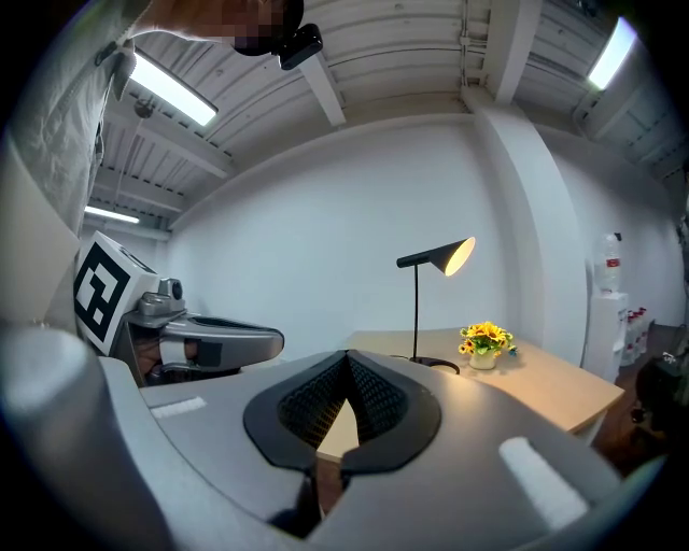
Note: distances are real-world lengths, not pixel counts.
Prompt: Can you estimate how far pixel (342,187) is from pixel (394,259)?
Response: Roughly 0.8 metres.

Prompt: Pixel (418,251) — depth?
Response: The camera is 1.1 metres from pixel (418,251).

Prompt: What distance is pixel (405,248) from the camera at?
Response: That's 1.1 metres.

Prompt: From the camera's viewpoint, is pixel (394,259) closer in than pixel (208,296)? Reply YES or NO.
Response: YES.

